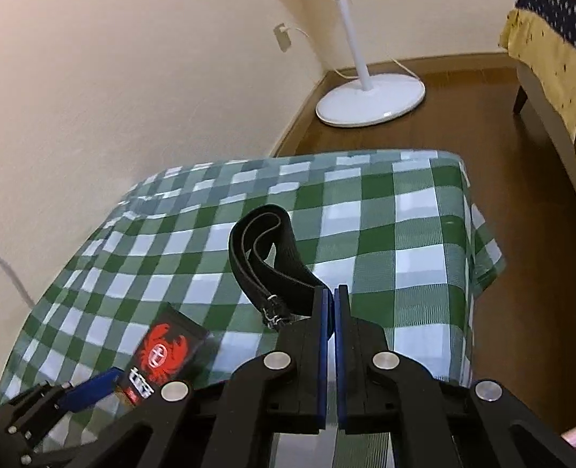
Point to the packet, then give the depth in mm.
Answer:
[164,353], 199 mm

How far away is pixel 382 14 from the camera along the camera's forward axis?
39.56 inches

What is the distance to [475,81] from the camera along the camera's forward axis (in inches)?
38.96

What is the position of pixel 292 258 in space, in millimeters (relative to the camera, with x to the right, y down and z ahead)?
(2, 11, 150)

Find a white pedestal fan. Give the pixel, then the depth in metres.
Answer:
(373, 96), 1.015 metres

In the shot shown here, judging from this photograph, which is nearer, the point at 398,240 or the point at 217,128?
the point at 398,240

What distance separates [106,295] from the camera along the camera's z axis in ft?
1.067

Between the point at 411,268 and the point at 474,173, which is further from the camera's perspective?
the point at 474,173

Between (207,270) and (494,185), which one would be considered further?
(494,185)

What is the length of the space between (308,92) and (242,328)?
109.0cm

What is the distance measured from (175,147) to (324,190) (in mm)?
435

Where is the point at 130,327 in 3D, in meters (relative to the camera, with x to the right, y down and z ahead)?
(-0.152, 0.089, 0.280)

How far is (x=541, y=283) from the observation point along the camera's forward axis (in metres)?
0.476

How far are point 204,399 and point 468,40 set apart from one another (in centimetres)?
137.7

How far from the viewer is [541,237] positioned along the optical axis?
53.3cm

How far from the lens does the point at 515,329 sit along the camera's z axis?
0.452m

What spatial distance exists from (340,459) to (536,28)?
0.773m

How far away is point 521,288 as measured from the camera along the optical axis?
492mm

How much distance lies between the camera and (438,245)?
0.201 metres

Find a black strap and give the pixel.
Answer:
(271, 251)
